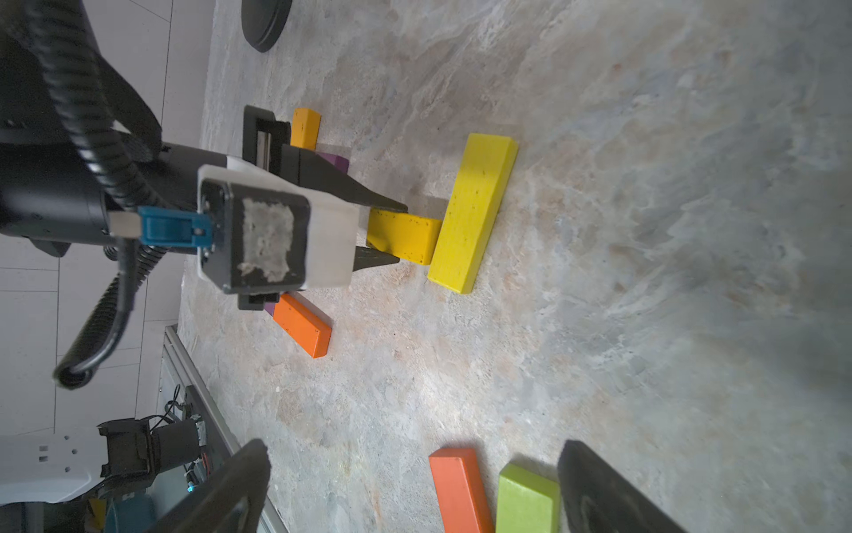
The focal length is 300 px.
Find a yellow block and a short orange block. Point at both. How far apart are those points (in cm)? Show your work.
Yellow block: at (489, 150), depth ≈ 18.2 cm
Short orange block: at (459, 489), depth ≈ 18.9 cm
Offset in the image plane ≈ 19.8 cm
Depth offset = 18.9 - 18.2 = 0.7 cm
Distance = √(offset in the image plane² + depth offset²) = √(19.8² + 0.7²) = 19.8 cm
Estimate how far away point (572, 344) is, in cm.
16.4
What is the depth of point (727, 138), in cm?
12.8
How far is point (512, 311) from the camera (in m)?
0.185
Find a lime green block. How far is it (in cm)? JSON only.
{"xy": [528, 493], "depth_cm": 16.3}
